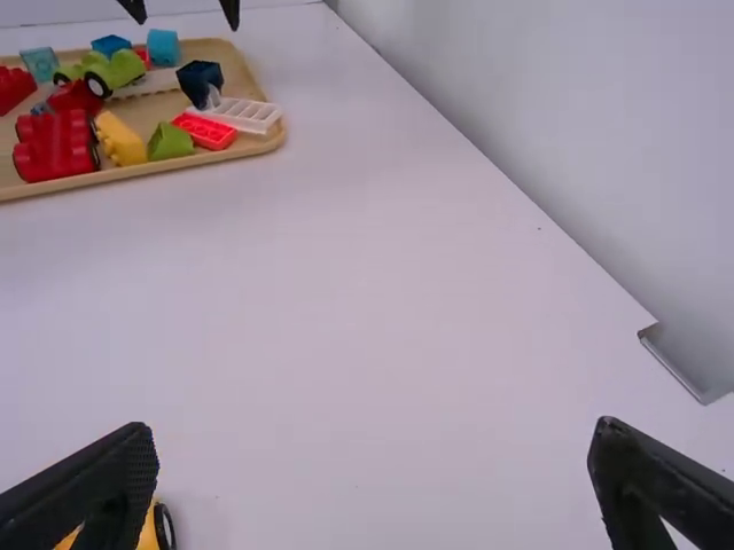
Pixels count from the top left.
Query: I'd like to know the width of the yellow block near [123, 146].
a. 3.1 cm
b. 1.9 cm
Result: a
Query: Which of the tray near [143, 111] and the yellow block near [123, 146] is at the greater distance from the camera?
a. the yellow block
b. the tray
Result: b
